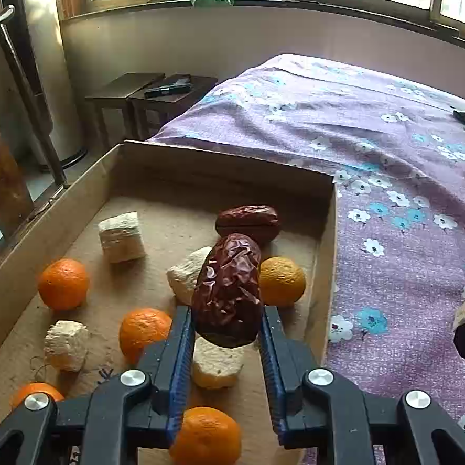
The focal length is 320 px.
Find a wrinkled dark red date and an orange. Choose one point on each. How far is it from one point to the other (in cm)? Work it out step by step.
Wrinkled dark red date: pixel (226, 295), depth ≈ 10.9 cm
Orange: pixel (205, 446), depth ≈ 11.9 cm
Gap across the image ≈ 7.3 cm
Depth gap = 11.9 − 10.9 = 1.0 cm
Distance = √(gap across the image² + depth gap²) = √(7.3² + 1.0²) = 7.4 cm
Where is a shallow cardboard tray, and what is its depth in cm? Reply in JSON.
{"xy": [188, 196], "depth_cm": 29.0}
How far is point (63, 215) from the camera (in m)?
0.239
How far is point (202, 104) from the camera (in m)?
0.458
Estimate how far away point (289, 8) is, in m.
1.103
